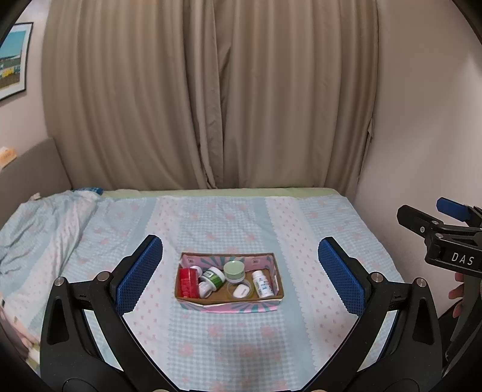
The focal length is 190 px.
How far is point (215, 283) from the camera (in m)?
0.53
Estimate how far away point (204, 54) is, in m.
0.69
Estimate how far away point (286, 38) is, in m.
0.67
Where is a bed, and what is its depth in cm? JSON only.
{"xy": [241, 340], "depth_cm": 40.1}
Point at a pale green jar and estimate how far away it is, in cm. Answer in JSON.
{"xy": [234, 270], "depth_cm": 54.6}
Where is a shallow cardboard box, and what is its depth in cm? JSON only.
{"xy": [228, 305], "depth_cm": 45.3}
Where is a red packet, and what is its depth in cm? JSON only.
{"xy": [187, 282], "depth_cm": 48.5}
